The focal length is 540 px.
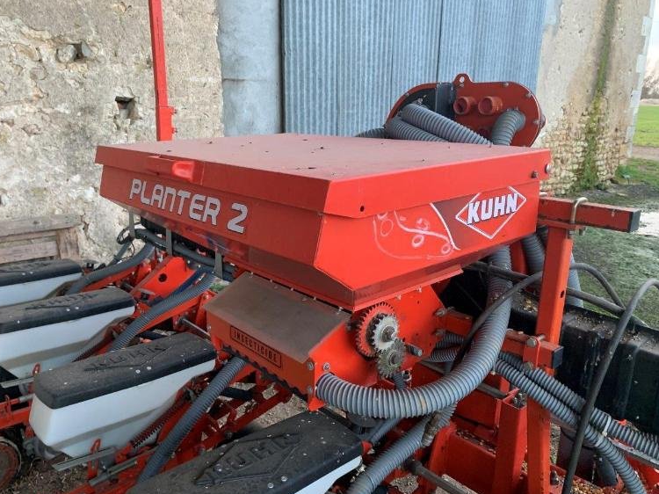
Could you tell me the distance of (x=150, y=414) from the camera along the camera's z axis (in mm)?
2221

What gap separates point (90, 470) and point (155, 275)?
125cm

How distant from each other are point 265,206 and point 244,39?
3849mm

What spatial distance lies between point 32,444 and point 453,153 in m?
2.22

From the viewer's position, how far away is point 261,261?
5.13 ft

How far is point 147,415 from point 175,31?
3.25m

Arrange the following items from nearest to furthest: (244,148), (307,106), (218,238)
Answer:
(218,238), (244,148), (307,106)

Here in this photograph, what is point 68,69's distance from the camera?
3902 mm

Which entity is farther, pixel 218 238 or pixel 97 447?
pixel 97 447

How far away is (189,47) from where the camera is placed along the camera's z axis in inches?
174

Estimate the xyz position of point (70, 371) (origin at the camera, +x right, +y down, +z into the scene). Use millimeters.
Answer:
(-1007, 484, 2077)

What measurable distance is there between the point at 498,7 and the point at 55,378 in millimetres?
7249

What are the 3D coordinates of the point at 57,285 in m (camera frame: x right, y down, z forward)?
(-1.62, 0.23, 3.17)

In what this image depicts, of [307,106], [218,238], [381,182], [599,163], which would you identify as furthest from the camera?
[599,163]

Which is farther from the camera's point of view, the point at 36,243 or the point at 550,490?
the point at 36,243

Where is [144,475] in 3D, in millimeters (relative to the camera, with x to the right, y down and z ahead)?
(-716, 886, 2071)

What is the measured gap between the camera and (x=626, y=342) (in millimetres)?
1640

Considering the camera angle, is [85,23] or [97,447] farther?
[85,23]

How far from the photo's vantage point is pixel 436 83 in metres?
2.31

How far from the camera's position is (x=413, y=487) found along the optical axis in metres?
2.68

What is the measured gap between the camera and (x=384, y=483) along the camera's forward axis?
2.03 meters

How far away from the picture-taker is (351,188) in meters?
1.16

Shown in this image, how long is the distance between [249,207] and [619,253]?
243 inches
